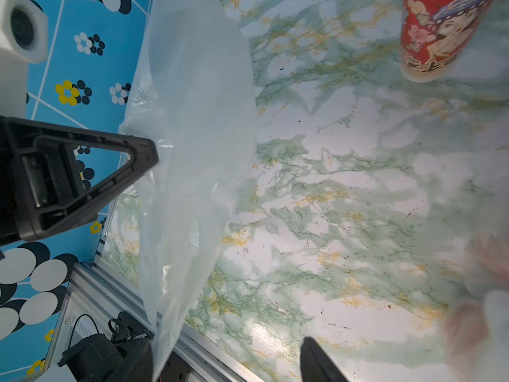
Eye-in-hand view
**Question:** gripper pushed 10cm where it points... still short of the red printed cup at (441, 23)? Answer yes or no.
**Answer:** Yes

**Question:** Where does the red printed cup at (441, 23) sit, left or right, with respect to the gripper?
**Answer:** Right

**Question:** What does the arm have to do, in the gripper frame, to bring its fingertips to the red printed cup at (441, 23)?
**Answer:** Right by 19.9cm; up by 13.4cm; forward by 20.7cm

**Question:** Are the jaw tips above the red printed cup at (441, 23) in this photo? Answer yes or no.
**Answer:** No

